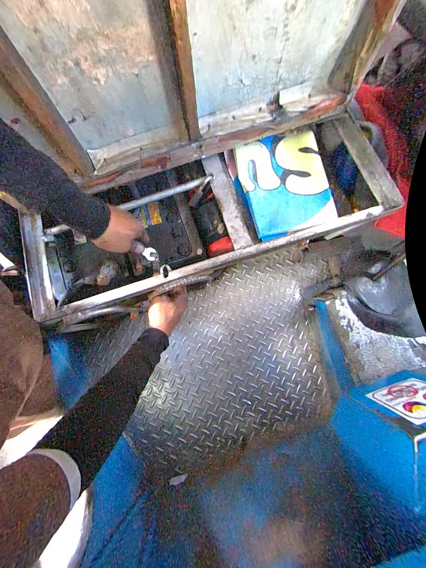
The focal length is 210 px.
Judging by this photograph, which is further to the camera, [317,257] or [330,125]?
[317,257]

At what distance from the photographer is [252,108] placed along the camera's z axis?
16.11 inches

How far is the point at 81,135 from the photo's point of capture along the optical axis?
35.6cm

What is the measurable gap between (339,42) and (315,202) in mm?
255

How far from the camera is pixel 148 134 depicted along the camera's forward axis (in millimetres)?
388

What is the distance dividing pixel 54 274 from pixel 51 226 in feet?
0.343

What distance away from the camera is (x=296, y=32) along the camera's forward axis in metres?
0.321

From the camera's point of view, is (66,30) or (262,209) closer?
(66,30)

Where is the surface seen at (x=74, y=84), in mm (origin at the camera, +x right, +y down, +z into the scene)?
(-197, -284, 297)

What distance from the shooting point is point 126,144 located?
0.391m

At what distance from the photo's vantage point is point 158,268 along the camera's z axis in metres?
0.453

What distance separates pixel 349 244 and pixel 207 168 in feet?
1.509

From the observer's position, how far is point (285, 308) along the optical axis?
0.635 m

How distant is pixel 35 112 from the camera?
1.019 feet

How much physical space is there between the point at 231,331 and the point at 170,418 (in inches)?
11.74

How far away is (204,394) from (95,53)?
2.350ft

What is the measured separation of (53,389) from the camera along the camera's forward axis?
33.4 centimetres

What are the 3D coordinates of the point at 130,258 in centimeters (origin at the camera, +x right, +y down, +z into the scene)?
(-17.6, -5.4, 44.5)

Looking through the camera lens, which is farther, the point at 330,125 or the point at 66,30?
the point at 330,125

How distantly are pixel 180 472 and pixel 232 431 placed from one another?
17.6 centimetres

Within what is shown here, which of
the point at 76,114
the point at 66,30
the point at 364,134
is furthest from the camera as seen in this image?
the point at 364,134

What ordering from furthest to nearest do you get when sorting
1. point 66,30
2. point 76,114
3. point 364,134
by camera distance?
point 364,134, point 76,114, point 66,30

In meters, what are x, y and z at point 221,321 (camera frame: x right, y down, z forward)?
(0.026, 0.113, 0.635)
